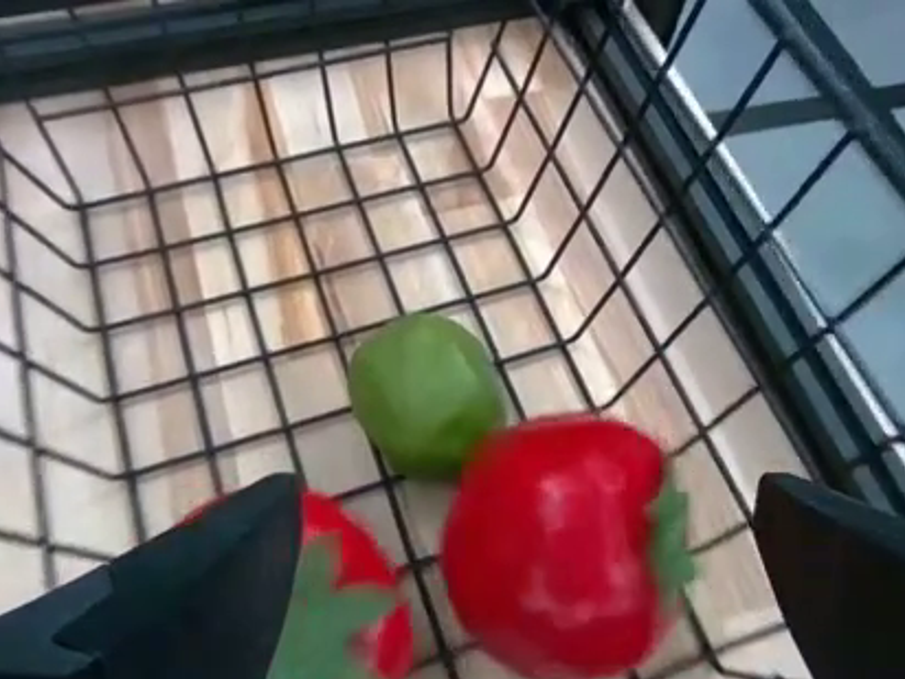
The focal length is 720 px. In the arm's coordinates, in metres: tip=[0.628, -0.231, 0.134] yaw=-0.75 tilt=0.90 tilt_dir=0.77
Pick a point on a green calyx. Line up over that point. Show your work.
Green calyx: at (671, 561)
Spot straight below the gripper: (510, 615)
Offset right in the image: about 0.040 m
Offset up in the image: about 0.014 m
Image right, in the arm's axes = (cos(yaw), sin(yaw)) = (cos(-0.75), sin(-0.75)) = (0.732, -0.682)
Image up, in the arm's axes = (-sin(yaw), cos(yaw)) = (0.682, 0.732)
Move = offset right * image right + offset up * image up = 0.040 * (0.732, -0.682) + 0.014 * (0.682, 0.732) = (0.039, -0.017) m
Target = tip + move = (0.628, -0.231) + (0.039, -0.017) = (0.667, -0.248) m
Length of the move = sqrt(0.039^2 + (-0.017)^2) = 0.043 m
Already lined up (within 0.02 m)? 0.043 >= 0.02, so no
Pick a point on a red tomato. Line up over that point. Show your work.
Red tomato: at (563, 557)
Spot straight below the gripper: (510, 615)
Offset right in the image: about 0.011 m
Offset up in the image: about 0.012 m
Image right, in the arm's axes = (cos(yaw), sin(yaw)) = (cos(-0.75), sin(-0.75)) = (0.732, -0.682)
Image up, in the arm's axes = (-sin(yaw), cos(yaw)) = (0.682, 0.732)
Move = offset right * image right + offset up * image up = 0.011 * (0.732, -0.682) + 0.012 * (0.682, 0.732) = (0.016, 0.001) m
Target = tip + move = (0.628, -0.231) + (0.016, 0.001) = (0.644, -0.230) m
Length of the move = sqrt(0.016^2 + 0.001^2) = 0.016 m
Already lined up (within 0.02 m)? 0.016 < 0.02, so yes
